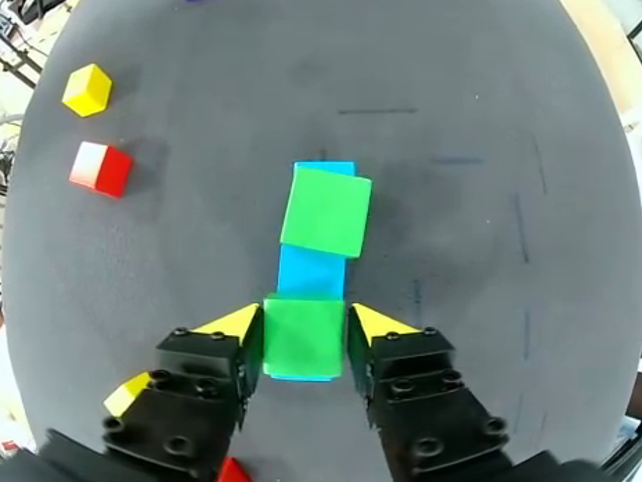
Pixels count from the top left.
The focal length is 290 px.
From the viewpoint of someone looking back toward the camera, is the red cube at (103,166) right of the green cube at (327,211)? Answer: yes
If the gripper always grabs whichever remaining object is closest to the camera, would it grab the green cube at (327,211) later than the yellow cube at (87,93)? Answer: no
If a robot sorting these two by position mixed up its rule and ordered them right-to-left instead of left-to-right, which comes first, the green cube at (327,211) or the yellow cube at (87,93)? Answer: the green cube
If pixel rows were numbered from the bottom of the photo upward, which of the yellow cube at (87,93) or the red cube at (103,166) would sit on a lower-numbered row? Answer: the red cube
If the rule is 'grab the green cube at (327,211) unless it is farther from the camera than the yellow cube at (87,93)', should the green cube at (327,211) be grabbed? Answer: yes
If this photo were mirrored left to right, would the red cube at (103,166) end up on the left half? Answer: no
